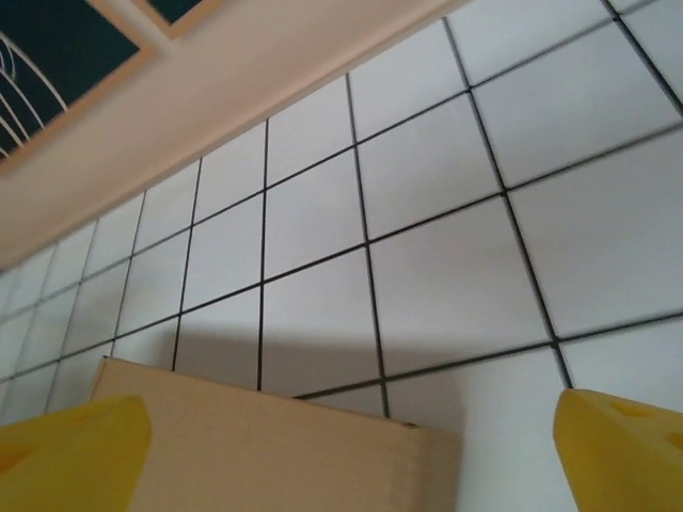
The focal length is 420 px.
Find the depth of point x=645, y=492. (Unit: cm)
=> 7
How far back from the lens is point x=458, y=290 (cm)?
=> 26
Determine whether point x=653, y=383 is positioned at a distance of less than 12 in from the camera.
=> Yes.
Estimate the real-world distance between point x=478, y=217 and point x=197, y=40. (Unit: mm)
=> 331
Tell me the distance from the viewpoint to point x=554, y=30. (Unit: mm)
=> 298
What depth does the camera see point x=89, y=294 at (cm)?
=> 50
